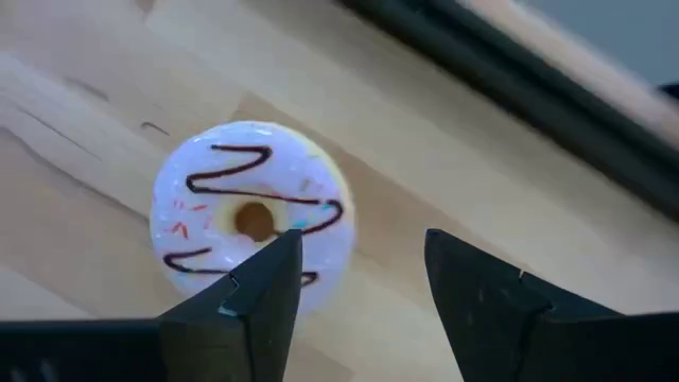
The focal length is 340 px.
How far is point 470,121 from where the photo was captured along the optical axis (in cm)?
14.6

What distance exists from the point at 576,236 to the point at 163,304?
0.189 meters

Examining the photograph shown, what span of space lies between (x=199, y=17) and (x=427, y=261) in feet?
0.440

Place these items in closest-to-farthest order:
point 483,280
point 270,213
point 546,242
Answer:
point 483,280 < point 270,213 < point 546,242

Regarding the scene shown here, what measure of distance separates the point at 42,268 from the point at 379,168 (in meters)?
0.161

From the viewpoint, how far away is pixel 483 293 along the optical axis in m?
0.073

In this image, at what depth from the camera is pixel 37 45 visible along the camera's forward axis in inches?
5.80

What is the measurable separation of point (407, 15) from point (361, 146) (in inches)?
2.23

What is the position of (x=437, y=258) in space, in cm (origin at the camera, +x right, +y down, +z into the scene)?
(2.8, 1.8, 9.4)

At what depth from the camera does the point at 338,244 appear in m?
0.121

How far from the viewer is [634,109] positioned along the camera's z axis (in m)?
0.142

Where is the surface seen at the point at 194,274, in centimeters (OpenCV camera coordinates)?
(-4.9, 2.9, 11.8)

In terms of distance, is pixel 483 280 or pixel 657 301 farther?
pixel 657 301

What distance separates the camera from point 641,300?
6.00 inches

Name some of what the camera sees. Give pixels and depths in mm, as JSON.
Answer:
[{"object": "pale pink-white donut", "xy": [249, 216], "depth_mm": 124}]

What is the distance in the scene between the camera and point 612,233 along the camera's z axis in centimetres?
15.0

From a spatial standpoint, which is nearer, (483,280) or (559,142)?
(483,280)

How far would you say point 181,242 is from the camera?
0.383 ft
